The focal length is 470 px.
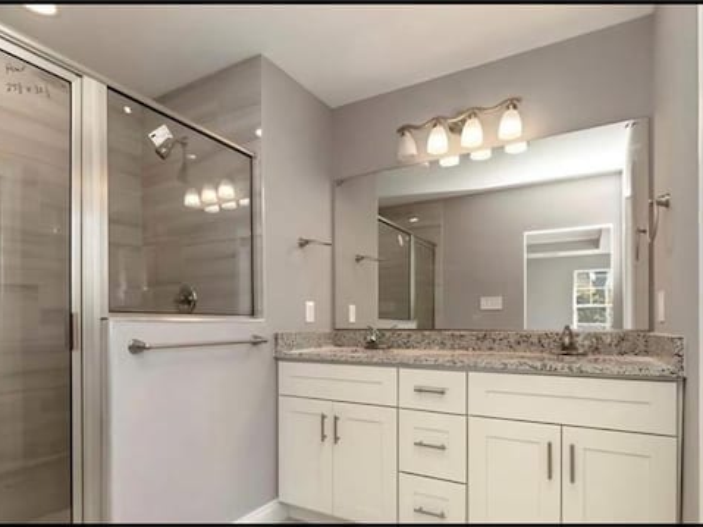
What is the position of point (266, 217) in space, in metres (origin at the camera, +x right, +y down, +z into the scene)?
(-0.41, -0.22, 2.28)

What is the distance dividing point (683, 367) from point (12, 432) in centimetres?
238

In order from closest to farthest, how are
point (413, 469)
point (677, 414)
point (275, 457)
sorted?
point (677, 414) → point (413, 469) → point (275, 457)

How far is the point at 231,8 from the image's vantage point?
1.96 m

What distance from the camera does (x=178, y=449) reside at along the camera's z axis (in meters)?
1.78

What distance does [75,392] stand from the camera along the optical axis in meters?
1.60

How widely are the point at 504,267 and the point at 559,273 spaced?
256 mm

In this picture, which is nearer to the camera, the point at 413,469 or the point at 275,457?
the point at 413,469

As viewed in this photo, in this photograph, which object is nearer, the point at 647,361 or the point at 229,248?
the point at 647,361

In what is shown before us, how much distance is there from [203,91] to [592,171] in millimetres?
1918

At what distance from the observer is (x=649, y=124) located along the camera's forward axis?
200 centimetres

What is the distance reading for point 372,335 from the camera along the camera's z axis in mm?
2533

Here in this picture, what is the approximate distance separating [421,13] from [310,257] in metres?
1.28

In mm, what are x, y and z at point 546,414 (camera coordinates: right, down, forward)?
(676, 524, 1658)

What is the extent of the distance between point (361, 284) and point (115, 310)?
1345 millimetres

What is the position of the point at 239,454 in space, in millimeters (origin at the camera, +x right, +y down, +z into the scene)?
(-483, 826, 2045)

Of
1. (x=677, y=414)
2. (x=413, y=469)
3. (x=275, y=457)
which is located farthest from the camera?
(x=275, y=457)

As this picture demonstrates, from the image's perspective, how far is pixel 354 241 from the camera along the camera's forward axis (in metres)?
2.74

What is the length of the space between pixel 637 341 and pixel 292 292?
61.5 inches

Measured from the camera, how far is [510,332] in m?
2.27

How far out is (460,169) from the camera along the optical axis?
8.09ft

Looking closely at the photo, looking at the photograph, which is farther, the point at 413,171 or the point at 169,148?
the point at 413,171

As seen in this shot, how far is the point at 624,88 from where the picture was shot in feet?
6.76
